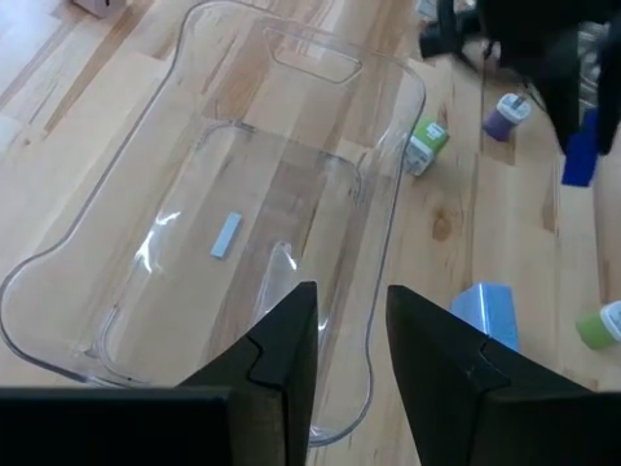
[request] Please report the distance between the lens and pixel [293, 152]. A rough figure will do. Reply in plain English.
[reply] 0.38 meters or so.
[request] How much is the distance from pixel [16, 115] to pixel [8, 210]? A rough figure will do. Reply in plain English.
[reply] 0.09 meters
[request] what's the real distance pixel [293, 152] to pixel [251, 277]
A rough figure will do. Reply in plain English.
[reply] About 0.13 meters, straight-line.
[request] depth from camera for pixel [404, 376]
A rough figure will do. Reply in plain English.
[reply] 0.09 meters from the camera.
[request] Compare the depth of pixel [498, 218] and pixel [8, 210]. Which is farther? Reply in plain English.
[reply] Pixel [498, 218], by depth.
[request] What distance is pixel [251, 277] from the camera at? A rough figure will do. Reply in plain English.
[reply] Its depth is about 0.31 meters.
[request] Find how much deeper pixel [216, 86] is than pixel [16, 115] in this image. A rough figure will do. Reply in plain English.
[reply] Something like 0.06 meters.
